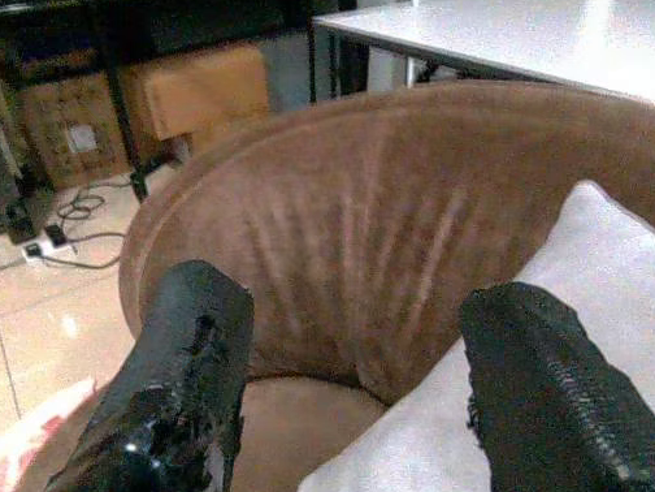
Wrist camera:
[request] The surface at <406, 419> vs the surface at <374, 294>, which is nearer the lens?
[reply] the surface at <406, 419>
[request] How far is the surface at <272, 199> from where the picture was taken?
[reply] approximately 613 mm
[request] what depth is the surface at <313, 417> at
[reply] approximately 636 mm
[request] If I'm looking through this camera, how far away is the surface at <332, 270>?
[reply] approximately 609 mm
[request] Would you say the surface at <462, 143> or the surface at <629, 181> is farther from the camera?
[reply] the surface at <462, 143>
